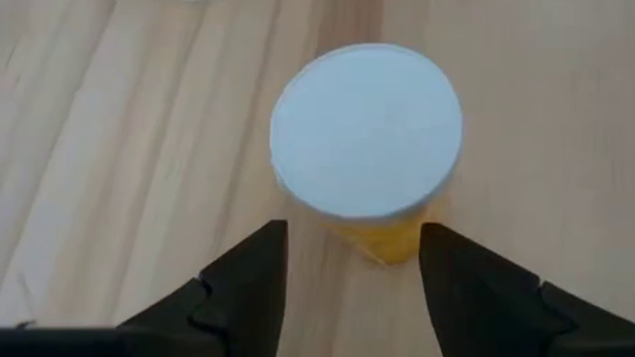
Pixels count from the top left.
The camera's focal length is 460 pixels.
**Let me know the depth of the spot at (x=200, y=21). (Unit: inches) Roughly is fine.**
The camera is 9 inches from the spot at (x=200, y=21).

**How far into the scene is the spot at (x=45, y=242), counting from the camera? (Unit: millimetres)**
The spot at (x=45, y=242) sits about 193 millimetres away.

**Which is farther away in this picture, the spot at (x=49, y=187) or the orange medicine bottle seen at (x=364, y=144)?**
the spot at (x=49, y=187)

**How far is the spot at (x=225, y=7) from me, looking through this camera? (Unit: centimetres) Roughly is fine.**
It's 22 centimetres away.

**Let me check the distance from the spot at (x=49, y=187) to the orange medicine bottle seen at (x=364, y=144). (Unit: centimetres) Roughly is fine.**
Somewhere around 16 centimetres.

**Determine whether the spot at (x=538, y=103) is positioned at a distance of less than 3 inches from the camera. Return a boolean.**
false

